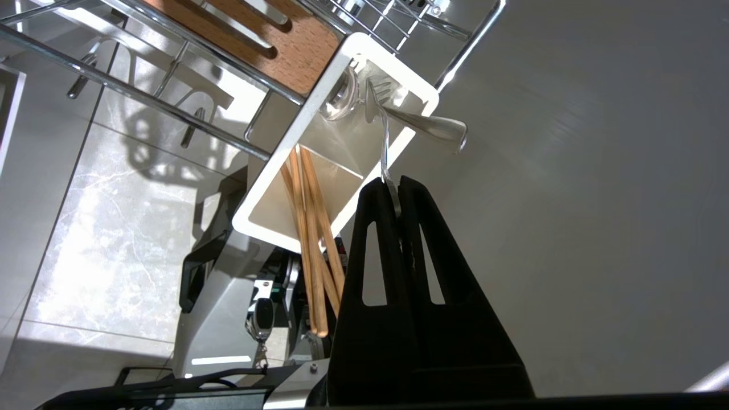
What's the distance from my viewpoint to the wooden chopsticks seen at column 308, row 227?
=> 11.3 in.
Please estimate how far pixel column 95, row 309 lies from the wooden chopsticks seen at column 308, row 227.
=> 40.5 in.
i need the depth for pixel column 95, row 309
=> 39.6 in.
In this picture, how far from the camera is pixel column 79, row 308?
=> 39.1 in.
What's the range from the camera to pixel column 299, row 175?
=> 12.2 in.
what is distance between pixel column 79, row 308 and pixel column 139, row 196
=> 15.8 in.
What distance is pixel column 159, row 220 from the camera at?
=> 35.8 in.
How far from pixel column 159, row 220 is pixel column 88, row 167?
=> 7.3 in.
